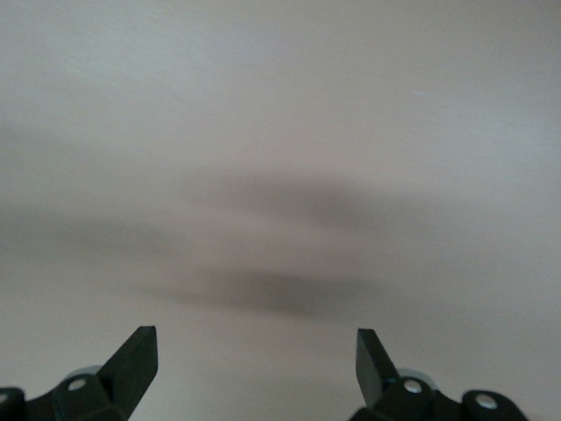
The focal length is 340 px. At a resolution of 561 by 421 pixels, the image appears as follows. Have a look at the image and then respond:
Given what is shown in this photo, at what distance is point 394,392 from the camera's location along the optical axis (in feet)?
0.335

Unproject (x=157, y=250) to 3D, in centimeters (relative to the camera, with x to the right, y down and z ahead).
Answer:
(-10.5, 3.2, 28.3)

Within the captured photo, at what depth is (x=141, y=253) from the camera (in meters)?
0.283

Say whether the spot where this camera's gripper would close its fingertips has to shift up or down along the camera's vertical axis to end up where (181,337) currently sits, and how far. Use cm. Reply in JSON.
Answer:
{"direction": "down", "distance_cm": 5.4}

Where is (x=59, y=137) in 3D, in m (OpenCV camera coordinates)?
(-0.170, -0.057, 0.256)

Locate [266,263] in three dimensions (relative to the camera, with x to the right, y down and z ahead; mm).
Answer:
(-14, 45, 293)

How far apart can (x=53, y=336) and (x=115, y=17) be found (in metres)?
0.267

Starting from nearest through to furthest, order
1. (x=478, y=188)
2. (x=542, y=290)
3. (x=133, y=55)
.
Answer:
1. (x=133, y=55)
2. (x=478, y=188)
3. (x=542, y=290)

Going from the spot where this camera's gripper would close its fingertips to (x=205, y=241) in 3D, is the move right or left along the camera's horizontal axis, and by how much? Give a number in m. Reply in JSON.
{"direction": "left", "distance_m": 0.054}

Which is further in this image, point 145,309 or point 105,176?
point 145,309

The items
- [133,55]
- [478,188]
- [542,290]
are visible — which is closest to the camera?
[133,55]

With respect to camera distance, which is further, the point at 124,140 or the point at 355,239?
the point at 355,239

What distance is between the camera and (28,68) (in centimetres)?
24.3

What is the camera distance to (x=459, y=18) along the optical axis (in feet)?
0.838

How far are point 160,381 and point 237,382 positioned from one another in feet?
0.237

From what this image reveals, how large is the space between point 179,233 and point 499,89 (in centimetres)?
28.6

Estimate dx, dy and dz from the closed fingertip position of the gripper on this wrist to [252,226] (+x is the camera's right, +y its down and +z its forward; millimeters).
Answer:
(-15, -47, 120)

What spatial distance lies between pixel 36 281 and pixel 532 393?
491mm

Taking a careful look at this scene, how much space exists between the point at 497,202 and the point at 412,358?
0.168m

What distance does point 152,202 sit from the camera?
27.3 cm

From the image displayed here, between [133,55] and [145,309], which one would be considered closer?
[133,55]

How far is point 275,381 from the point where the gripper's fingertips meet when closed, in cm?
19.2

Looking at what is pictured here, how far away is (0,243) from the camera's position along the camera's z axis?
0.896 feet

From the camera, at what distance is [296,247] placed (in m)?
0.292

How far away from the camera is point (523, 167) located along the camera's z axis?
0.948 ft

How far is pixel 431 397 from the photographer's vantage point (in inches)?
3.91

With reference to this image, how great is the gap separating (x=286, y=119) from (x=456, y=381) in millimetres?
310
